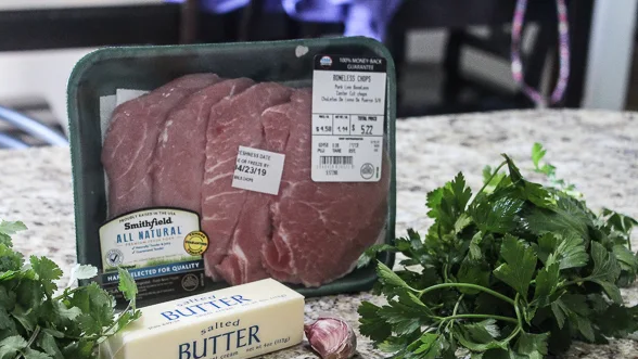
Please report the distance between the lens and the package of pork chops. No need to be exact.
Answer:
It's 93 centimeters away.
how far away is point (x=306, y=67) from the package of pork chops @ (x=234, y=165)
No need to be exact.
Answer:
Just about 8 centimeters.
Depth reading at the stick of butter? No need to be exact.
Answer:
86 centimeters, roughly.
